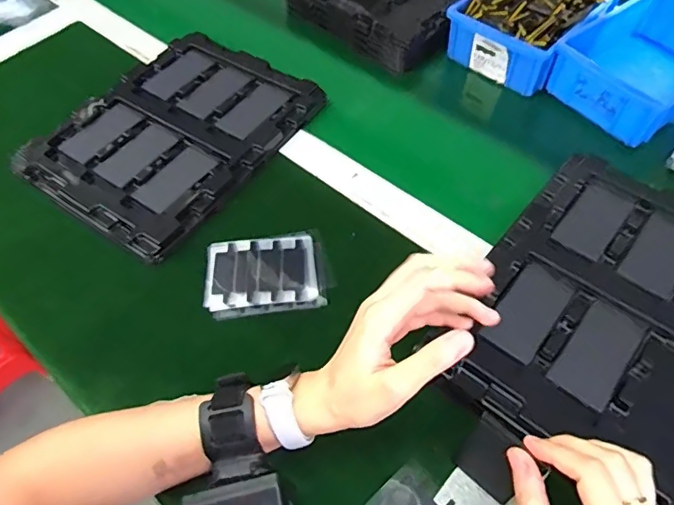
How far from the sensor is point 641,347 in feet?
1.304

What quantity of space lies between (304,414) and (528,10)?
1.678 ft

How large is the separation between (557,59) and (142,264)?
48.2 cm

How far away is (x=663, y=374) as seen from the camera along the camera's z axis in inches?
15.15

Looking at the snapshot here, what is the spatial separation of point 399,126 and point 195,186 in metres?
0.287

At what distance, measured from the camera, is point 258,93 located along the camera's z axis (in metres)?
0.605

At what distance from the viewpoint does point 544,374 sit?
1.270ft

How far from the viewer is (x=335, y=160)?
0.552 metres

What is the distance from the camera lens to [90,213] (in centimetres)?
51.6

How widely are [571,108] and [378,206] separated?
26.8 cm

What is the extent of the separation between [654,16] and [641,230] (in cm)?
34.2

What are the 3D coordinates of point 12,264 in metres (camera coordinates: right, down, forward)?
(-0.316, 0.011, 0.508)

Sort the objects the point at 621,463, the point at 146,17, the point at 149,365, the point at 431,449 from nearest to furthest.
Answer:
the point at 621,463, the point at 431,449, the point at 149,365, the point at 146,17

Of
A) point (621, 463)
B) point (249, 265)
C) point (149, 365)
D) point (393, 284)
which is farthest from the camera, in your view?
point (249, 265)

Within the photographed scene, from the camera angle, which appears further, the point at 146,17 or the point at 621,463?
the point at 146,17

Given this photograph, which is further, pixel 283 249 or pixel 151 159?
pixel 151 159

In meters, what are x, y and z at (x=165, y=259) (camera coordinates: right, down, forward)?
(-0.160, 0.007, 0.487)

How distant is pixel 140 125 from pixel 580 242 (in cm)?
46.6

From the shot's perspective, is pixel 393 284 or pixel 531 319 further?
pixel 531 319

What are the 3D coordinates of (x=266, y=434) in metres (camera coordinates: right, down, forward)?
(-0.047, 0.122, 0.350)

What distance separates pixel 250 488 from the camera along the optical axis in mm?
337

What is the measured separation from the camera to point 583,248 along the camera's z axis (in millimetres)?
453

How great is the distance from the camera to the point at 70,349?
459mm
